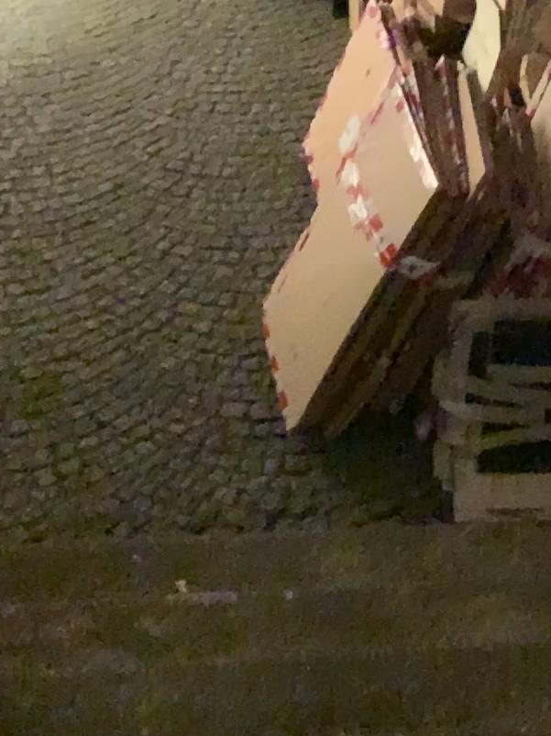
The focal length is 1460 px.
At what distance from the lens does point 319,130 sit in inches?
163

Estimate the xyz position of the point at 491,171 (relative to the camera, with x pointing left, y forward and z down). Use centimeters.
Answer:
(-54, 363, -49)

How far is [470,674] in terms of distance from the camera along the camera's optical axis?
2837 mm

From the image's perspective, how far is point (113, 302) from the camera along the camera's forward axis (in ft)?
14.8

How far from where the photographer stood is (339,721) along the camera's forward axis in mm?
2686

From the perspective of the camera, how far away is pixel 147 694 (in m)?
2.83

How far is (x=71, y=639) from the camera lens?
3.09m

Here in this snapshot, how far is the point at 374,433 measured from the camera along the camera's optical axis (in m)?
4.07

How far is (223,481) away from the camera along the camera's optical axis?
12.8 ft

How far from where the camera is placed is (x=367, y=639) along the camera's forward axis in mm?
3044

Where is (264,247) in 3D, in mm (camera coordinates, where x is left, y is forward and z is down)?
(34, 4705, -385)
